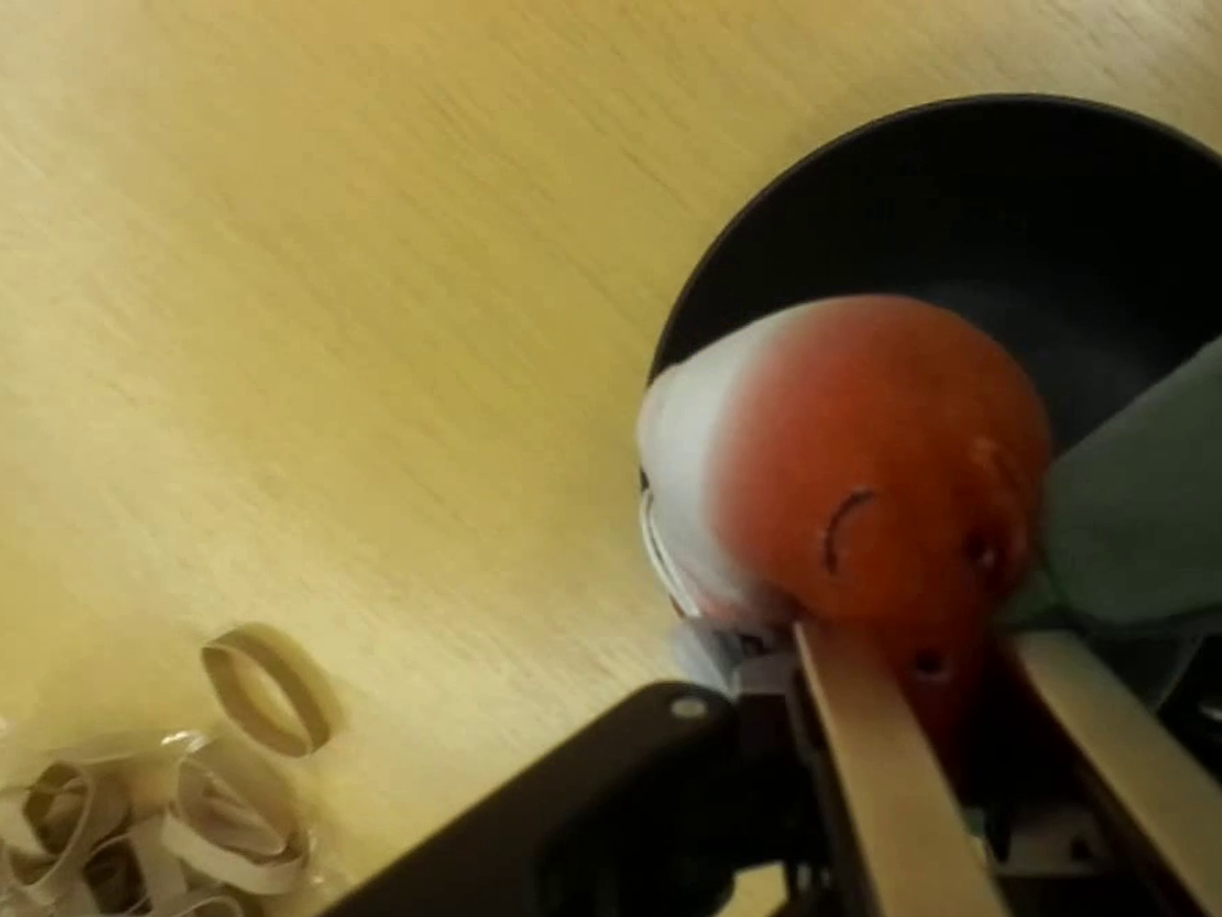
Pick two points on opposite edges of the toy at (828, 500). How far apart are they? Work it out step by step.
True size ≈ 5.0 cm
Edges: (768, 628), (924, 302)
Size in pixels = √((924 - 768)² + (628 - 302)²) = 361 px
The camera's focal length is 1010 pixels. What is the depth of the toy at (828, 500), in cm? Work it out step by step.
Distance from the camera = focal length × true size / size in pixels = 1010 × 5.0 / 361 = 14.0 cm
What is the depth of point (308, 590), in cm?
36.8
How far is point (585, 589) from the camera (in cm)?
34.5
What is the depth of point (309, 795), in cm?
38.5
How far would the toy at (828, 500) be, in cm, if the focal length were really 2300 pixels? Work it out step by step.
Distance from the camera = focal length × true size / size in pixels = 2300 × 5.0 / 361 = 31.9 cm
